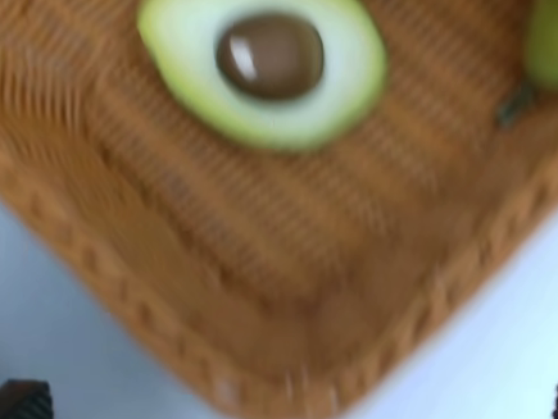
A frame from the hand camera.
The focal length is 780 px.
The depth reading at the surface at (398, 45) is 32.9cm.
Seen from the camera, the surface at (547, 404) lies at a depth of 29.6cm.
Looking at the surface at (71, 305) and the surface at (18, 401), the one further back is the surface at (71, 305).
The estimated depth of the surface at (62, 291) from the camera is 31.3cm.
